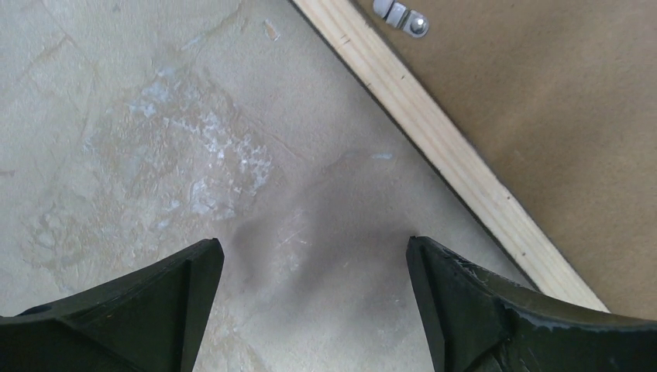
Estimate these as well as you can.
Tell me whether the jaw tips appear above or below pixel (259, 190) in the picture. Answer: below
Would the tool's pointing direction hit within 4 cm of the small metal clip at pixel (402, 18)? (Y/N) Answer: N
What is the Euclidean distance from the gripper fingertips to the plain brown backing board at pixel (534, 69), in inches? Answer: 4.5
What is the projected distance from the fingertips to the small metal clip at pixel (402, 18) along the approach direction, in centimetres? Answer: 5.5
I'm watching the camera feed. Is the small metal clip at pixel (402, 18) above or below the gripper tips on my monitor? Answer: above
